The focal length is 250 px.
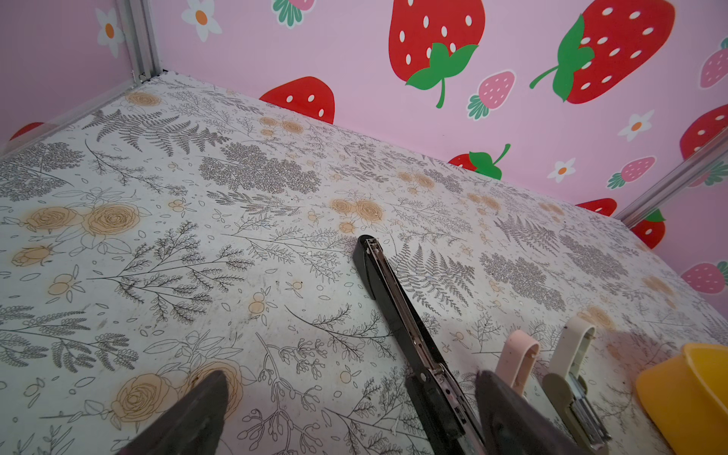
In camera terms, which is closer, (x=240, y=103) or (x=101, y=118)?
(x=101, y=118)

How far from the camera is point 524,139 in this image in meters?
0.584

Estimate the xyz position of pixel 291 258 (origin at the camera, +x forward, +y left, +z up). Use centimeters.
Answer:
(27.0, 6.6, -2.0)

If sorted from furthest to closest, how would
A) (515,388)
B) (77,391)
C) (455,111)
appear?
1. (455,111)
2. (515,388)
3. (77,391)

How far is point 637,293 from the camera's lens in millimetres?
451

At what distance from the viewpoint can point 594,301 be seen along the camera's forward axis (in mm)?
393

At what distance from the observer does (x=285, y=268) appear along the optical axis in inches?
10.22

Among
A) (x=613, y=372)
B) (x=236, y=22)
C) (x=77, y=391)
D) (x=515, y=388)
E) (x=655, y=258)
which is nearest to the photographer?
(x=77, y=391)

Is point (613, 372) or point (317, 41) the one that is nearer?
point (613, 372)

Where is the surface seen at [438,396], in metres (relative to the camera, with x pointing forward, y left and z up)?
(0.195, -0.065, -0.113)

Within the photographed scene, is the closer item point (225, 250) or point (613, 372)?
point (225, 250)

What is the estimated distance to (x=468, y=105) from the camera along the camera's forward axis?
0.539 metres

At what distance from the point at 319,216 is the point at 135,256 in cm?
18.4

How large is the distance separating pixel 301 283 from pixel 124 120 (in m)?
0.322

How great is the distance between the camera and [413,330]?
22.5cm

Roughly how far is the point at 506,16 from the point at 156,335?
0.651 metres

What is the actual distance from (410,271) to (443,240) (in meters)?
0.096

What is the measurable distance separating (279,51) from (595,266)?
69.9 centimetres

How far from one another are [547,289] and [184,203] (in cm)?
49.2

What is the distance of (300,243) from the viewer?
28.8 cm

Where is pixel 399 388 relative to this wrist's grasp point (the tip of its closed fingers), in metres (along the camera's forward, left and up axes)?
(0.121, -0.040, -0.068)

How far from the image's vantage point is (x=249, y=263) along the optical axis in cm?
25.1

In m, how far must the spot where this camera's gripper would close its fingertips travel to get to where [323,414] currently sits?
0.118

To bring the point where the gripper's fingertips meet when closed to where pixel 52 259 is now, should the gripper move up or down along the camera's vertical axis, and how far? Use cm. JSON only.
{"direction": "up", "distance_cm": 3.6}

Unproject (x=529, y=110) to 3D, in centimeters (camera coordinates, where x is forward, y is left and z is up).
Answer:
(54.3, -37.6, 25.7)

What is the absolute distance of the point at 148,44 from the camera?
455mm

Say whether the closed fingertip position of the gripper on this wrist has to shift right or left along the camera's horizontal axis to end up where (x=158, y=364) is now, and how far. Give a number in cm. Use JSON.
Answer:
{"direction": "left", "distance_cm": 13.5}
